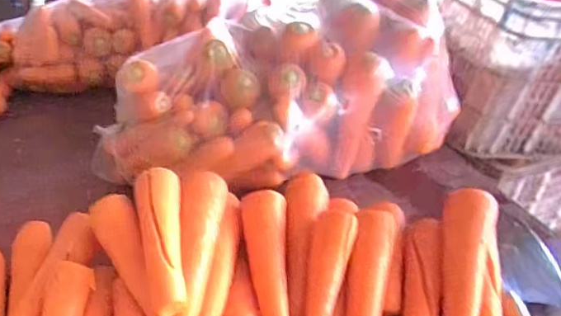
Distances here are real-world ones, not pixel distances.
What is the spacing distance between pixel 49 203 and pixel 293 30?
1.551ft

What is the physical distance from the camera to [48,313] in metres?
0.476

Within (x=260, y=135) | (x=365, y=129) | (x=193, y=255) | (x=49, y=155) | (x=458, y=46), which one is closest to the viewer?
(x=193, y=255)

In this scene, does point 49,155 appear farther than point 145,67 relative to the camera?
Yes

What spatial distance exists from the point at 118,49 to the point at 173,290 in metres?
0.674

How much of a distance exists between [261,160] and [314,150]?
10.4 cm

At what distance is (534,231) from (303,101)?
0.379 m

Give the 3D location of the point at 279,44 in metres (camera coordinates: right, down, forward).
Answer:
(-0.006, -0.163, 0.712)

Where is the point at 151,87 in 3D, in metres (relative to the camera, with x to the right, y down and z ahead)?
(-0.187, -0.101, 0.672)

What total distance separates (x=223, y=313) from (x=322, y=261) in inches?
5.22

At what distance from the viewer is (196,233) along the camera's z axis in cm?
53.1

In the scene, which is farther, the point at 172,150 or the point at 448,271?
the point at 172,150

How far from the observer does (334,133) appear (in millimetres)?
742

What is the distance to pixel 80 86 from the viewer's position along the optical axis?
3.246 feet

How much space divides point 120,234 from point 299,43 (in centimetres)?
37.6

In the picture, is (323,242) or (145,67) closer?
(323,242)

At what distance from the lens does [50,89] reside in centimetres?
98.5

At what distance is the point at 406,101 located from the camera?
73.1cm

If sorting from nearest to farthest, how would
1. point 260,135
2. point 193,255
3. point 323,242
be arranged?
point 193,255 < point 323,242 < point 260,135

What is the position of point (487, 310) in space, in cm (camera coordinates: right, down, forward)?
(23.4, 17.8, 58.0)

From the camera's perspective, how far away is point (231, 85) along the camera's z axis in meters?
0.675

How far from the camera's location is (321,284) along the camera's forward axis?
0.562 meters

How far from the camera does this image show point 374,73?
703mm
